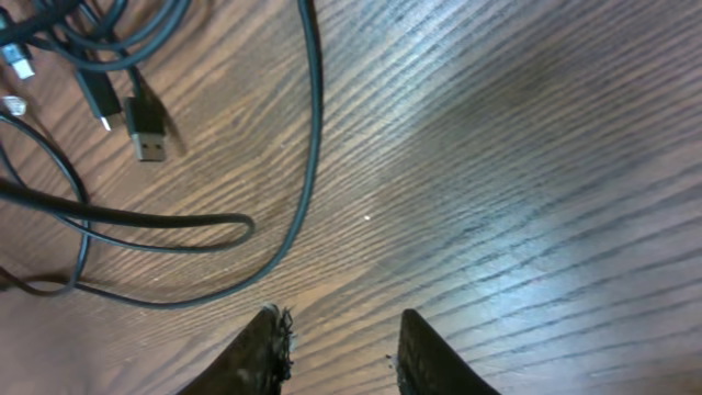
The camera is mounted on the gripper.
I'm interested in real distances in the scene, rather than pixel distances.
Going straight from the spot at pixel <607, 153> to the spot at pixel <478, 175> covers 0.041 m.
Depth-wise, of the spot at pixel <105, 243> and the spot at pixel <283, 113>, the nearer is the spot at pixel <283, 113>.
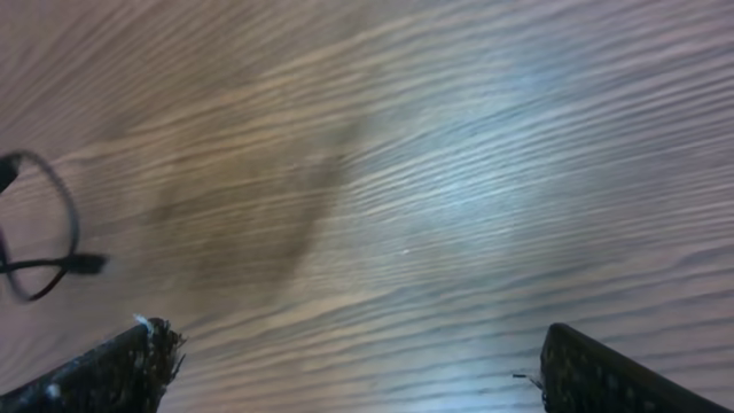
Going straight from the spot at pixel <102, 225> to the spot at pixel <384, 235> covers 0.265 m.
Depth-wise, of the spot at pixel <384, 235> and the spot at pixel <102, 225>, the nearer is the spot at pixel <384, 235>.
